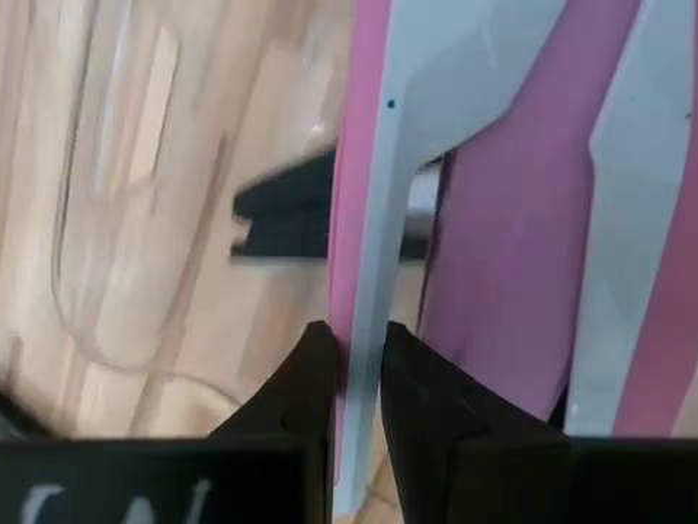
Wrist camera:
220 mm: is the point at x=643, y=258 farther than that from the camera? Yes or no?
no
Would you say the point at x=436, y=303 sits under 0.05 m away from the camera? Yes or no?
no
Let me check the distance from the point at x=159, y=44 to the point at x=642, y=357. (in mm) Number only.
284
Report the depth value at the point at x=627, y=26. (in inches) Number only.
3.5
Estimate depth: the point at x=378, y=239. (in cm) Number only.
9.9
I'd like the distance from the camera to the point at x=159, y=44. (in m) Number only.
0.272
